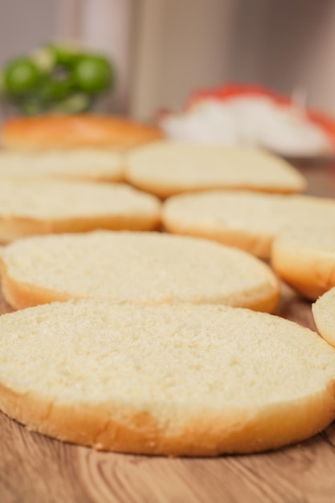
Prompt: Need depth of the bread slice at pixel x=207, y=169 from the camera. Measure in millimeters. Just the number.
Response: 663

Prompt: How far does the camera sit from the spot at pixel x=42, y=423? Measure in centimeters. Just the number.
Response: 39.8

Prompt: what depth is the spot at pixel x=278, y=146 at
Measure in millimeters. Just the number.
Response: 797

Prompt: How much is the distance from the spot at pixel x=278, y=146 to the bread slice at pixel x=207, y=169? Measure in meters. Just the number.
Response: 0.148

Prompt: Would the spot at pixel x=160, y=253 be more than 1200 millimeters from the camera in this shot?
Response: Nope

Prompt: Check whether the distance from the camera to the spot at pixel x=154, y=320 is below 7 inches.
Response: Nope

